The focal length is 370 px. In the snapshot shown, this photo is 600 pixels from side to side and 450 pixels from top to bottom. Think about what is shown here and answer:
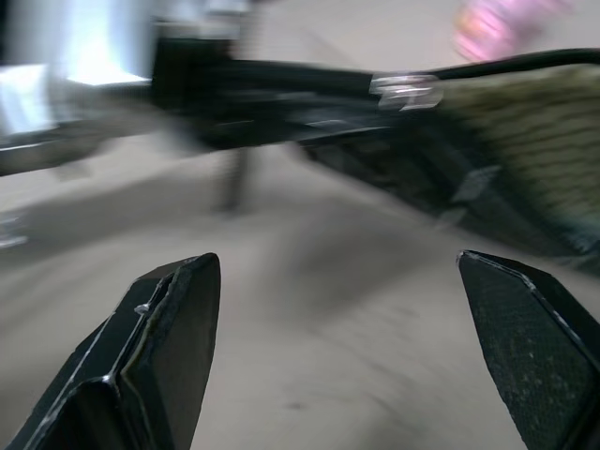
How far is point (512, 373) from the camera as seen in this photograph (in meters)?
0.077

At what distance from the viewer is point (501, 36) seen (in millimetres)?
401

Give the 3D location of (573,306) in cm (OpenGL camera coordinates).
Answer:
(5.0, -1.5, -6.6)

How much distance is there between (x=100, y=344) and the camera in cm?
6.0

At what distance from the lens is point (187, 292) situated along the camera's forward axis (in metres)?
0.074

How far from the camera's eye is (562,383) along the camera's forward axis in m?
0.062

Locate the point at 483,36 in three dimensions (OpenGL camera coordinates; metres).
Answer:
(0.212, 0.216, -0.413)

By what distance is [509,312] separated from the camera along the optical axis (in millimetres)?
78

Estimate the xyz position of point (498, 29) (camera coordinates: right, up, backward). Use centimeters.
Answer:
(22.2, 21.7, -40.1)

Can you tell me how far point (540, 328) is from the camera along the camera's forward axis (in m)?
0.068

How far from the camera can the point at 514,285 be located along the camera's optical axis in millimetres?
76

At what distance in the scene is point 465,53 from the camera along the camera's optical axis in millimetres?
437

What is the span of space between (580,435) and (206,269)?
0.078 m
